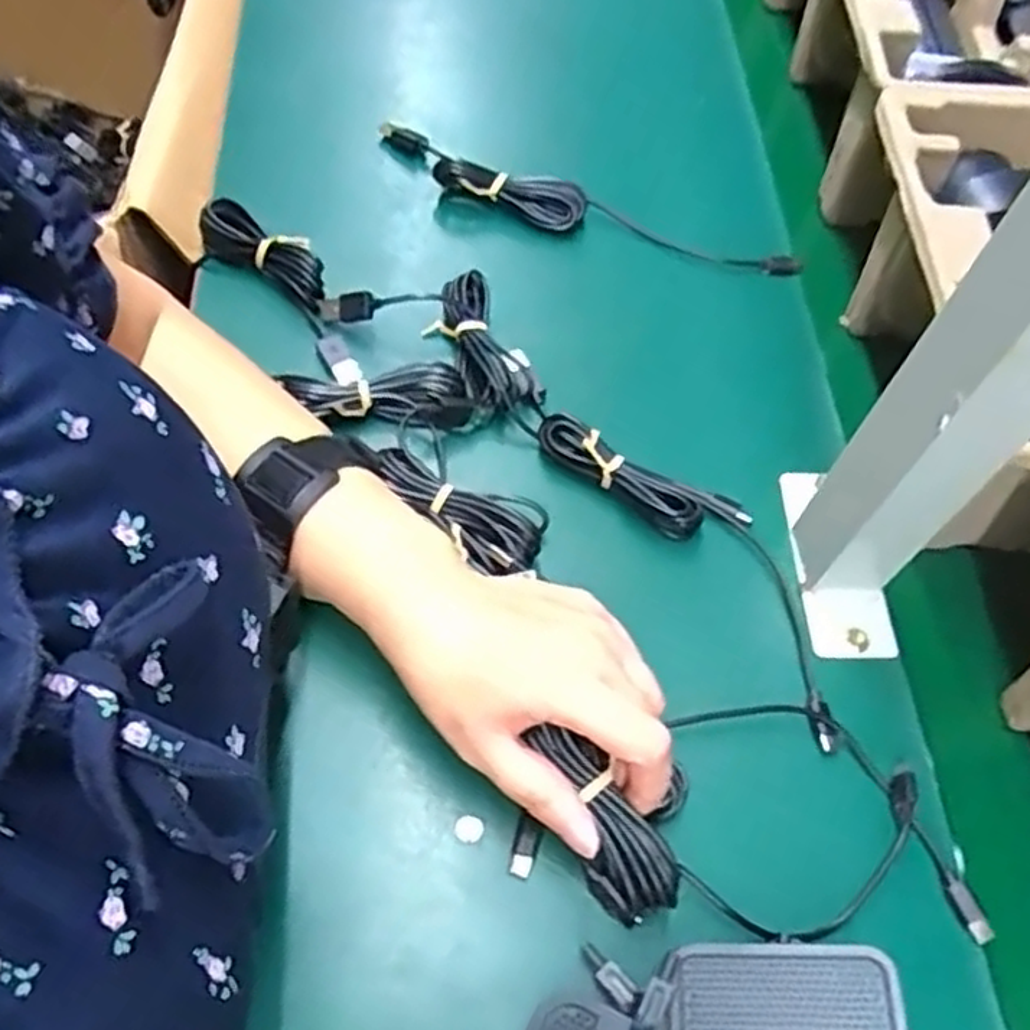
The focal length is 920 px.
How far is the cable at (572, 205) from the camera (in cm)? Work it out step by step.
Endpoints: (379, 136), (795, 275)
Real size ≈ 26.5 cm
Size in the image = √((795 - 379)² + (275 - 136)²) = 439 px
Distance = focal length · real size / size in the image = 920 · 26.5 / 439 = 55.5 cm
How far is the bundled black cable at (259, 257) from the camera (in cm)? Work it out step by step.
Endpoints: (202, 210), (325, 298)
Real size ≈ 8.4 cm
Size in the image = √((325 - 202)² + (298 - 210)²) = 151 px
Distance = focal length · real size / size in the image = 920 · 8.4 / 151 = 51.2 cm
